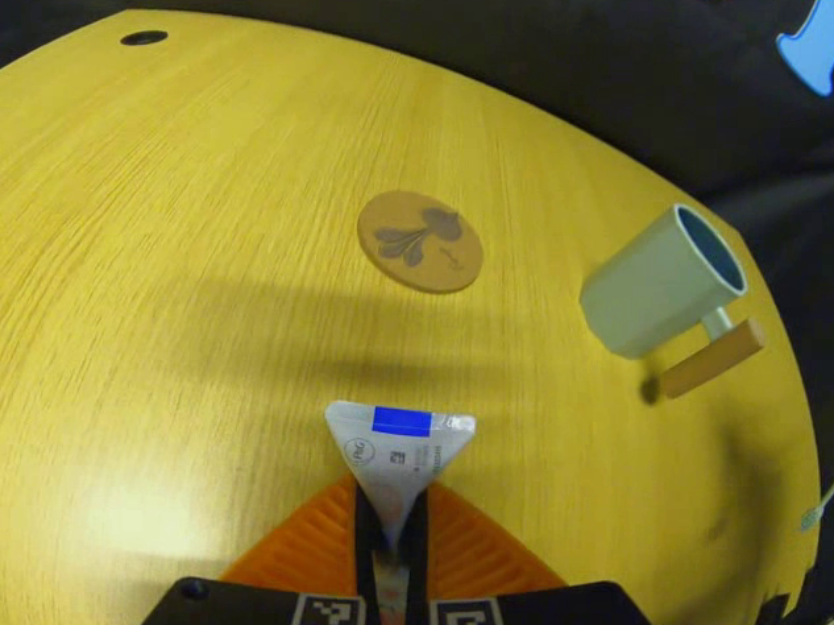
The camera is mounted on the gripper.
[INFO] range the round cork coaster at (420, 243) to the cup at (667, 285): 6.4 inches
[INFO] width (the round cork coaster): 3.5 inches
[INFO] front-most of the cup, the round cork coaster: The cup
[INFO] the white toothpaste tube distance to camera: 5.2 inches
